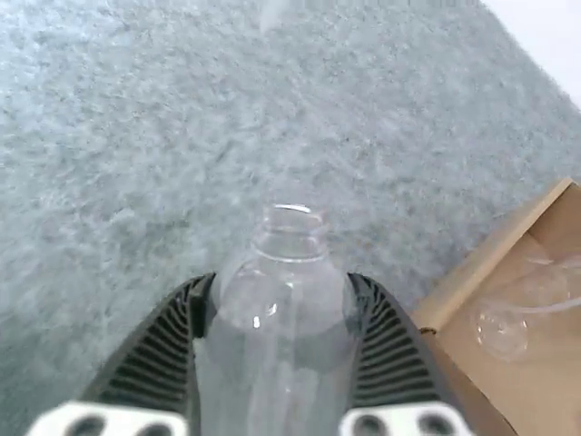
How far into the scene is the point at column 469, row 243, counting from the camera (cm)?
27.8

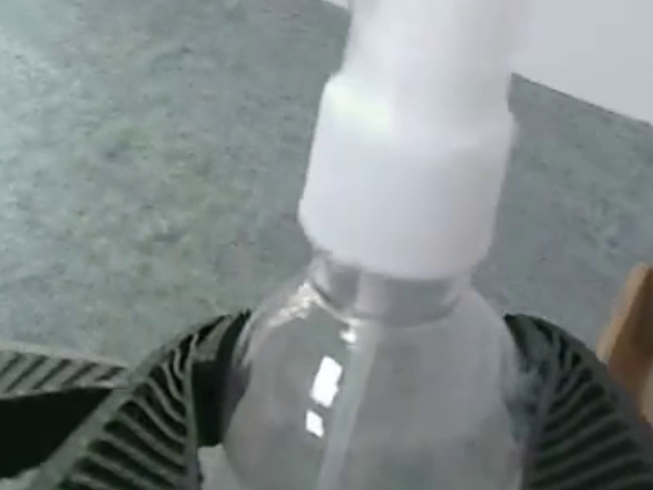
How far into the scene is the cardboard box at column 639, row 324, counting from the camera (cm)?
33.2

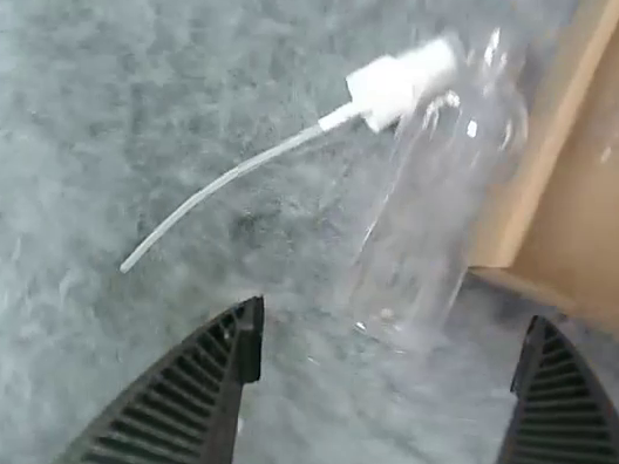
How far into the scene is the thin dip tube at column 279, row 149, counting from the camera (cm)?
21.8

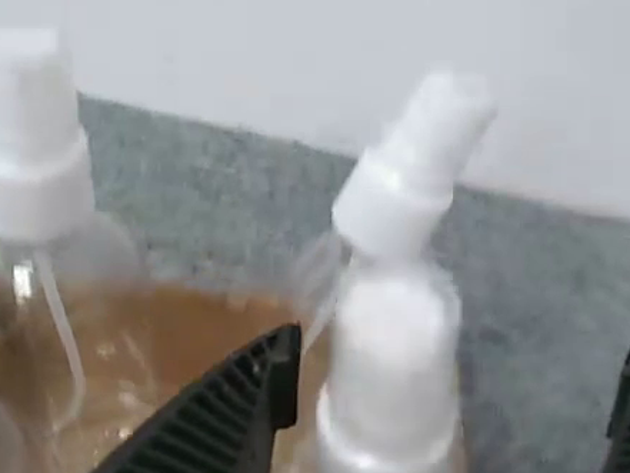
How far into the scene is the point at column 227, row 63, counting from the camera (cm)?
34.5

